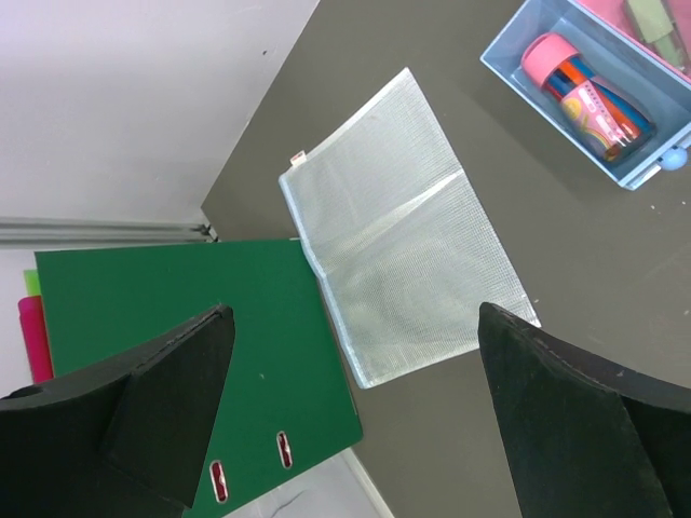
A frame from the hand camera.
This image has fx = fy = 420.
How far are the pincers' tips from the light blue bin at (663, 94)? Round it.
about 36 centimetres
